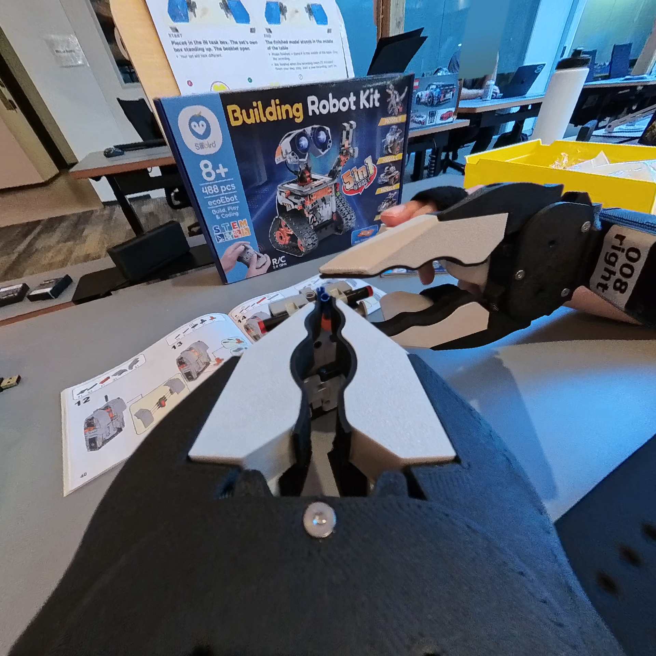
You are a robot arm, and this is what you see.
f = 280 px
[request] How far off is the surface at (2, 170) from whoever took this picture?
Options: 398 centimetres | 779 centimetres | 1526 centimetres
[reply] 398 centimetres
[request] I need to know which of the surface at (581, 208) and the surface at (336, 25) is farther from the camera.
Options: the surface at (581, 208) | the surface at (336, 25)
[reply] the surface at (336, 25)
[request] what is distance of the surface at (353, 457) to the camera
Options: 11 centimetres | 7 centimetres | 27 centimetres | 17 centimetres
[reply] 7 centimetres
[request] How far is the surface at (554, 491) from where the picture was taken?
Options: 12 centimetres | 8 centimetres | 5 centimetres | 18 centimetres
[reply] 18 centimetres
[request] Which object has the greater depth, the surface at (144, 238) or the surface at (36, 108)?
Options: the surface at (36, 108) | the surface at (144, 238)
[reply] the surface at (36, 108)
